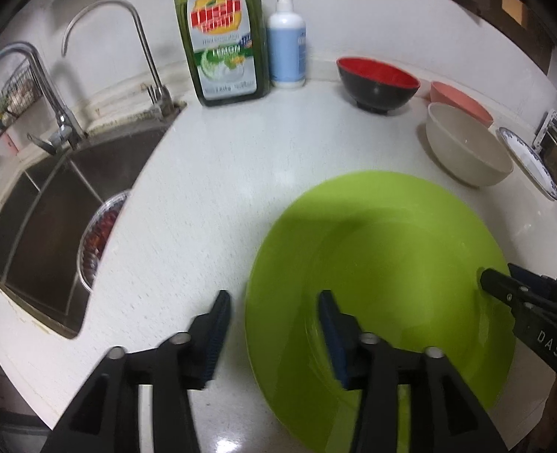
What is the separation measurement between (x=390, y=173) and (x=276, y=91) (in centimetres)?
23.3

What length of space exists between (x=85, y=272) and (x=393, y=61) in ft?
2.264

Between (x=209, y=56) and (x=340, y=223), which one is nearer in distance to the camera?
(x=340, y=223)

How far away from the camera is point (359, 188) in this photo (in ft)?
0.553

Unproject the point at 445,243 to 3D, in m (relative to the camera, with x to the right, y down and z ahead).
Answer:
(0.139, 0.012, 0.152)

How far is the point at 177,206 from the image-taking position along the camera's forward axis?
18.4 centimetres

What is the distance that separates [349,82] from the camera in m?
0.234

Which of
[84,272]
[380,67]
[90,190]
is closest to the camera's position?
[380,67]

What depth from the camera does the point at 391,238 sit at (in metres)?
0.156

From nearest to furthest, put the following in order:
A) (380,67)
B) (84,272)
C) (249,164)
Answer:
(249,164) < (380,67) < (84,272)

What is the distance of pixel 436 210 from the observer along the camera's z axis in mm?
162

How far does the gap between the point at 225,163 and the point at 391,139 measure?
18.9cm

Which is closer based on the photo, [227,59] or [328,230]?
[328,230]

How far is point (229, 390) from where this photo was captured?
10.5cm

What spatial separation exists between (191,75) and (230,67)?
0.188ft

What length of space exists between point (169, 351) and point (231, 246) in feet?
0.324

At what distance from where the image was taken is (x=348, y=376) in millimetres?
64

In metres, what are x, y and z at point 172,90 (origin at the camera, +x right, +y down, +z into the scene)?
(-0.197, -0.259, 0.341)

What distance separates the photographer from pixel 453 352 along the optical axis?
0.336ft

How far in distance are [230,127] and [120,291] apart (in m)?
0.212

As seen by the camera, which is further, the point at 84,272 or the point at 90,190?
the point at 90,190

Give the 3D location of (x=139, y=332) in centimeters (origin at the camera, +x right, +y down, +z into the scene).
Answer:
(-9.6, 7.2, 12.4)

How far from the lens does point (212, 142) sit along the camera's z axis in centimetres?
23.6
